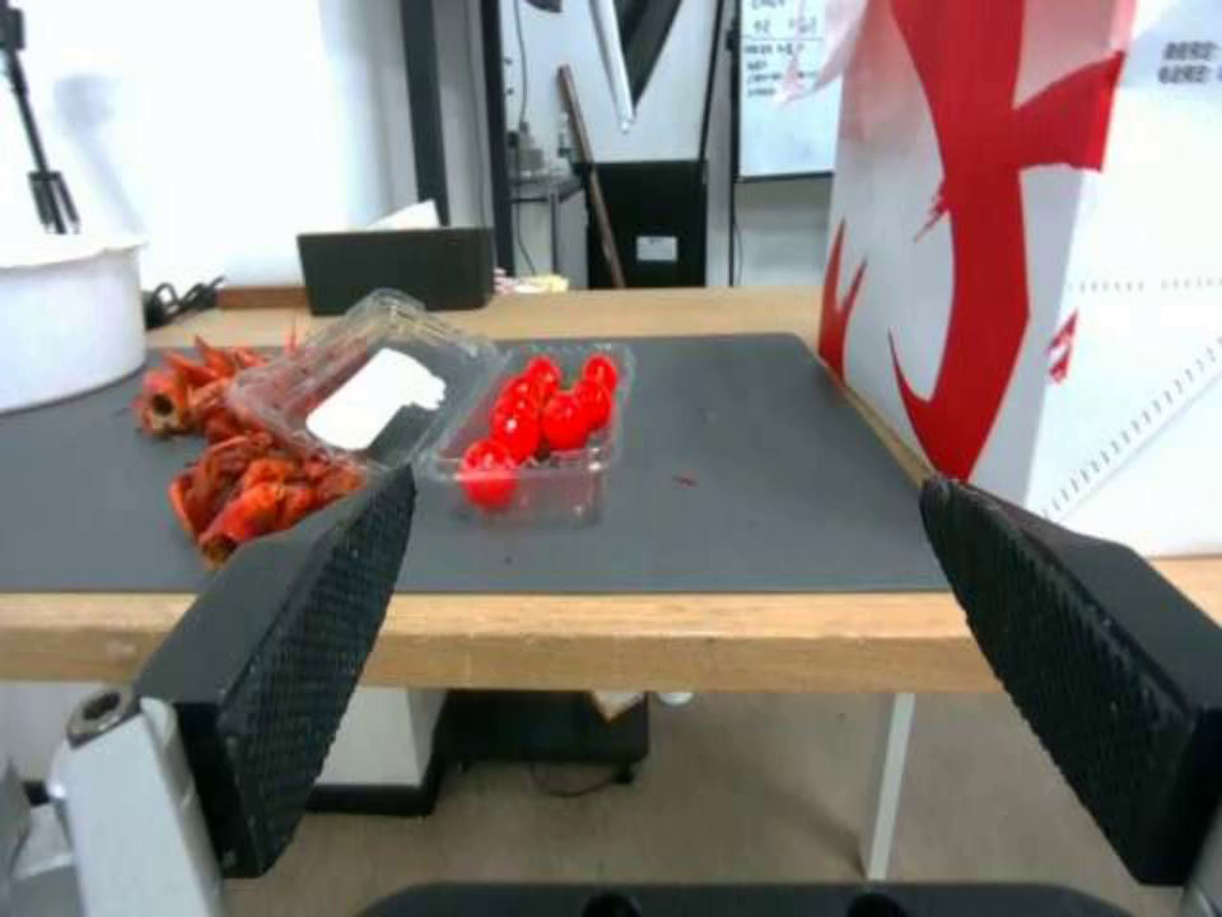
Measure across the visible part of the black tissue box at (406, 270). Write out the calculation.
Physical size ≈ 23.6 cm
Edges: (303, 274), (492, 267)
Size in the image = √((492 - 303)² + (274 - 267)²) = 189 px
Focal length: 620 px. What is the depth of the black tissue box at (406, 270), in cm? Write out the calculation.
Depth = focal length · physical size / size in the image = 620 · 23.6 / 189 = 77.4 cm
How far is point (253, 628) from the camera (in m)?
0.076
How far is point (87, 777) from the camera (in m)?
0.063
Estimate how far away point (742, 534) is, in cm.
31.7
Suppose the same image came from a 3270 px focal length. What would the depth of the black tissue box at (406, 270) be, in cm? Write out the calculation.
Depth = focal length · physical size / size in the image = 3270 · 23.6 / 189 = 408.3 cm
